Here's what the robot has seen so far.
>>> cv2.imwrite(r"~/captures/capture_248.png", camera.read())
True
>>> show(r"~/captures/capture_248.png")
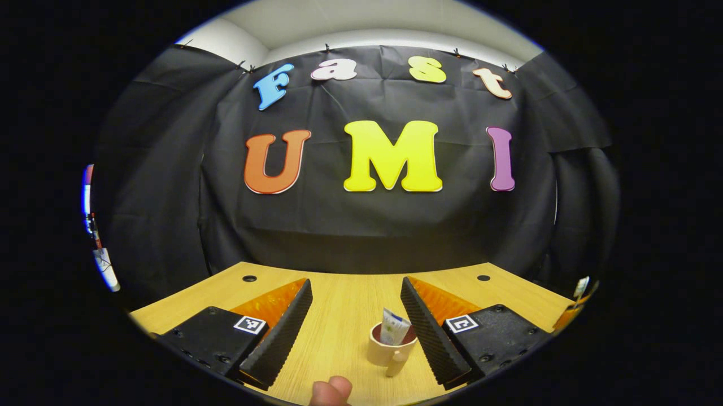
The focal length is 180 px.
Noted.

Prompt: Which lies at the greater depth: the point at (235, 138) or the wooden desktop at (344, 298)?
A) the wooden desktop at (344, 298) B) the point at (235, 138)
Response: B)

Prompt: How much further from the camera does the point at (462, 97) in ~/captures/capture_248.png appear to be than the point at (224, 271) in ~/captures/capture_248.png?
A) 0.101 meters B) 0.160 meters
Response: A)

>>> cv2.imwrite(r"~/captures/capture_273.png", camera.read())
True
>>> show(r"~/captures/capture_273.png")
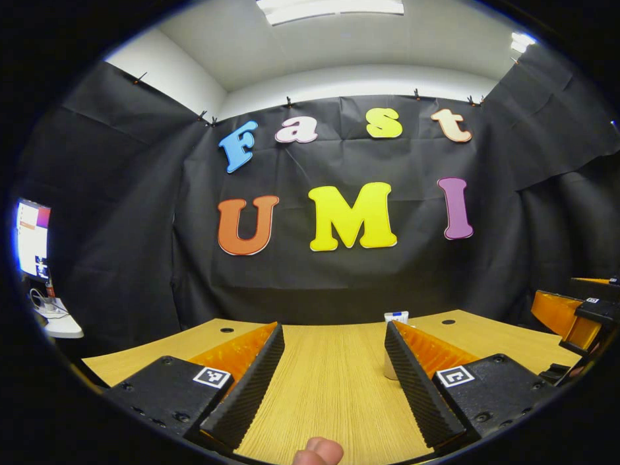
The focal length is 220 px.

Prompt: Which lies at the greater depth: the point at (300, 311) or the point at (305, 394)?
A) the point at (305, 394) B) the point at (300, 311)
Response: B)

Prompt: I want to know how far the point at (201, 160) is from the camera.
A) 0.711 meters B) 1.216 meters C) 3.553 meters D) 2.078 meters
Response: A)

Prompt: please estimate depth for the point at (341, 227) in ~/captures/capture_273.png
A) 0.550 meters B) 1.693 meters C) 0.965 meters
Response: A)

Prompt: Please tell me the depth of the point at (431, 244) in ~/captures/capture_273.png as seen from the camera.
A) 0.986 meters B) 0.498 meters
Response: B)

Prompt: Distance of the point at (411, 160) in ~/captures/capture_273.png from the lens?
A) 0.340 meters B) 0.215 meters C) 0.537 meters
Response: C)

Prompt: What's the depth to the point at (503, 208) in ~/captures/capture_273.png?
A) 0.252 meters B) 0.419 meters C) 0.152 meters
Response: B)

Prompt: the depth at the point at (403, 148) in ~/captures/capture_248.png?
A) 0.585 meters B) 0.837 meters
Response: A)

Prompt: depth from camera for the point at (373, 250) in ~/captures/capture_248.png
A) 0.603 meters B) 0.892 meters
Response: A)

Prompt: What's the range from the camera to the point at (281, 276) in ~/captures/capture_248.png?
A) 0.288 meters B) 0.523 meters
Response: B)

